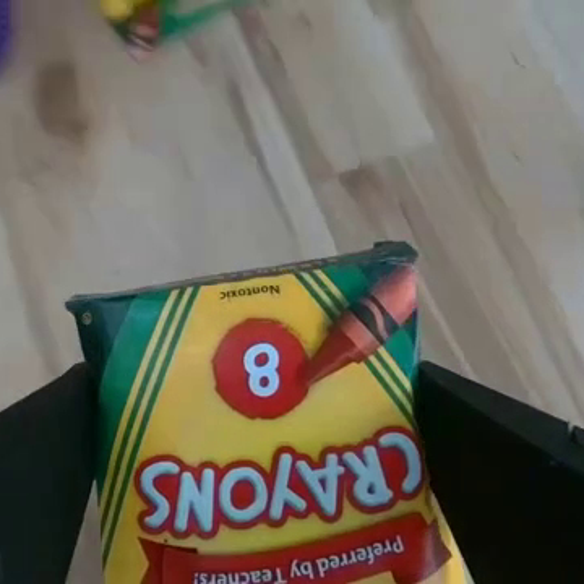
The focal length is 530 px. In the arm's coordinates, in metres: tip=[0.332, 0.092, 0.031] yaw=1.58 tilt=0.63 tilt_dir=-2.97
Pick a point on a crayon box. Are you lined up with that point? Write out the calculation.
Crayon box: pixel (270, 406)
Spot straight below the gripper: (266, 378)
Offset right in the picture ≈ 0.001 m
Offset up in the picture ≈ -0.007 m
Picture right, in the arm's axes = (cos(yaw), sin(yaw)) = (cos(1.58), sin(1.58)) = (-0.009, 1.000)
Picture up, in the arm's axes = (-sin(yaw), cos(yaw)) = (-1.000, -0.009)
Move = offset right × picture right + offset up × picture up = 0.001 × (-0.009, 1.000) + (-0.007) × (-1.000, -0.009) = (0.007, 0.001) m
New position = tip + move = (0.332, 0.092) + (0.007, 0.001) = (0.339, 0.093) m
Length of the move = √(0.007² + 0.001²) = 0.007 m
Lined up (within 0.02 m)? 0.007 < 0.02, so yes
